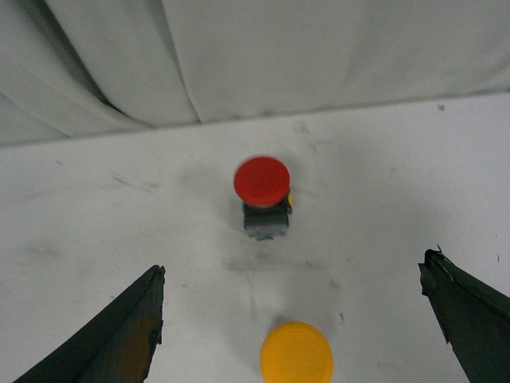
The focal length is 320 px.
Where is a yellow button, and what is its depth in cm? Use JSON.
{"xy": [296, 355], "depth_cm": 16.4}
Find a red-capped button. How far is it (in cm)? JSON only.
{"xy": [263, 179], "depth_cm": 21.4}
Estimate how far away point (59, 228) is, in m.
0.292
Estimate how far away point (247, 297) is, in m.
0.251
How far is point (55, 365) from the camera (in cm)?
6.2
